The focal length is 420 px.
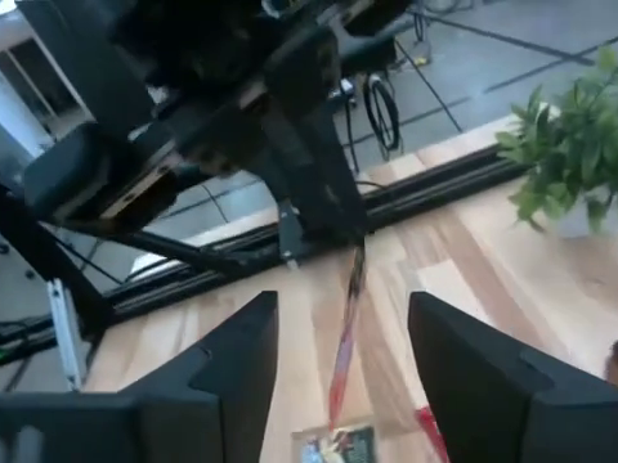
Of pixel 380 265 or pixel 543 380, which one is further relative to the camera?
pixel 380 265

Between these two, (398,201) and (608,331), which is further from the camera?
(398,201)

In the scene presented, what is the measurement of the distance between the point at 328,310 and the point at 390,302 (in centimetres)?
7.3

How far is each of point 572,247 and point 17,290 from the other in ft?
11.040

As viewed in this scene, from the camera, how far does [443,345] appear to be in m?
0.084

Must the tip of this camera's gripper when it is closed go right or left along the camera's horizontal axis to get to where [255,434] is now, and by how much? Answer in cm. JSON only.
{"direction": "left", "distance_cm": 2.0}

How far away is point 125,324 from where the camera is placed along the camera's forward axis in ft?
2.019

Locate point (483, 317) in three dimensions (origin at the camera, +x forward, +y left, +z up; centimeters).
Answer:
(40.6, -16.9, -8.3)

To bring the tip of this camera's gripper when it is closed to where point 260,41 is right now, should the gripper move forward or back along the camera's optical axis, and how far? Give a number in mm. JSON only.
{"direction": "forward", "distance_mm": 50}

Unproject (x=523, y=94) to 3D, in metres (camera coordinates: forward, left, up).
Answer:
(2.469, -1.265, 0.810)

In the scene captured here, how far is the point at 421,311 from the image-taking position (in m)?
0.095

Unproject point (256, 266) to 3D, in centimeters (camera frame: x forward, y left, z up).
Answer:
(59.4, 7.4, -5.0)

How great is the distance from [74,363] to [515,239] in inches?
22.71

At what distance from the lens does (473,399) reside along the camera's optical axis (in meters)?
0.074

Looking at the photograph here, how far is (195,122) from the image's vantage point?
0.513 feet

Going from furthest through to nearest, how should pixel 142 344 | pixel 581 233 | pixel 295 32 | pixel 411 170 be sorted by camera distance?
pixel 411 170 → pixel 142 344 → pixel 581 233 → pixel 295 32

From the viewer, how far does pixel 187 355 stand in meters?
0.070

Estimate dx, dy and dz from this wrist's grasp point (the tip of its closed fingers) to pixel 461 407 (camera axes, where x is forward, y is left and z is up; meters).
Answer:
(-0.031, -0.019, -0.014)

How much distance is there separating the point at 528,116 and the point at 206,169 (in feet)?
1.229

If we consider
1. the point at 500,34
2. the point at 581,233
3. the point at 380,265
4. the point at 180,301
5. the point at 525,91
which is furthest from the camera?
the point at 500,34

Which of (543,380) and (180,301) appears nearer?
(543,380)

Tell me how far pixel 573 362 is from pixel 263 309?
0.347m

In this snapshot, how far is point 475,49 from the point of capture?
335.1 cm

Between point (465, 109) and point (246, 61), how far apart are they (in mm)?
2683

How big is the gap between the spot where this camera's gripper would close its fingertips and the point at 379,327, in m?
0.349

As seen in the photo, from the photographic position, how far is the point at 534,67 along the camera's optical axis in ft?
8.830

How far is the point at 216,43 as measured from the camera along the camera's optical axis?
0.153m
